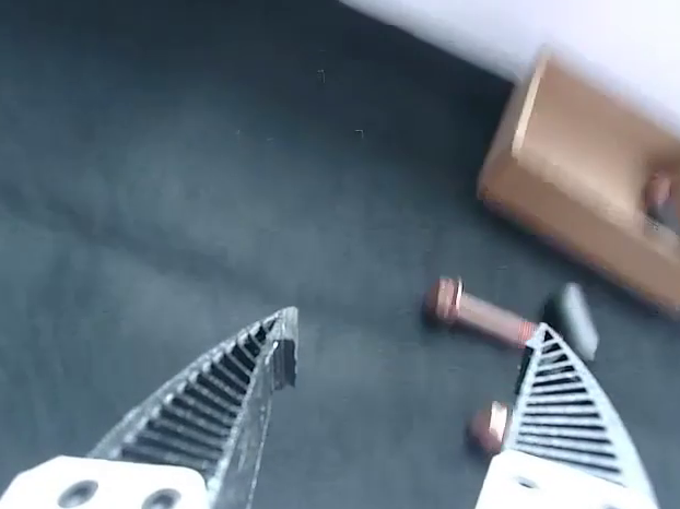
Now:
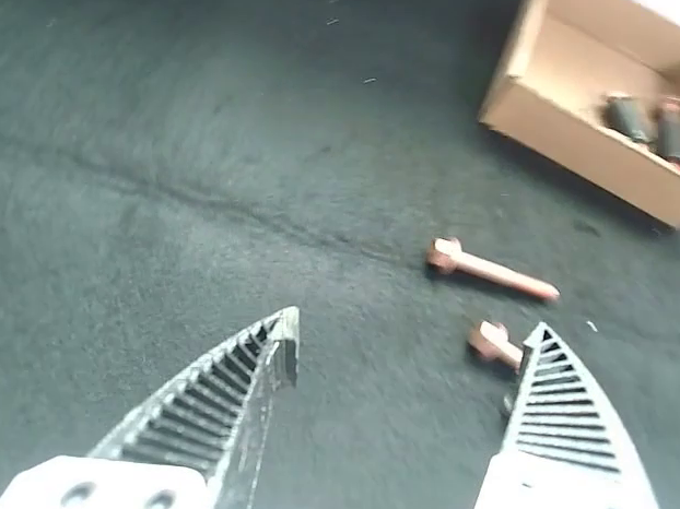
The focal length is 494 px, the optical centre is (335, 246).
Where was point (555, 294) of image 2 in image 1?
hidden
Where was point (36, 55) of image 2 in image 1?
out of view
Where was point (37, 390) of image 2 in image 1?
out of view
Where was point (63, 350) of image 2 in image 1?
out of view
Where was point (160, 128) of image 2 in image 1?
[119, 164]
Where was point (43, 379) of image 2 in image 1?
out of view
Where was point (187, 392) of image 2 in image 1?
on the gripper
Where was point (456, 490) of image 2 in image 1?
out of view
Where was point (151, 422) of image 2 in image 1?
on the gripper
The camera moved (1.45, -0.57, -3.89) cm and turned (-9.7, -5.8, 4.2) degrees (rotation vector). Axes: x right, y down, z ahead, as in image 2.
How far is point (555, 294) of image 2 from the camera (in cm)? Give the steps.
Same point in image 1: hidden, so can't triangulate
Depth ≈ 28.3 cm
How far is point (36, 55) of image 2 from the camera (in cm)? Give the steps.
Same point in image 1: out of view, so can't triangulate
Depth ≈ 25.9 cm
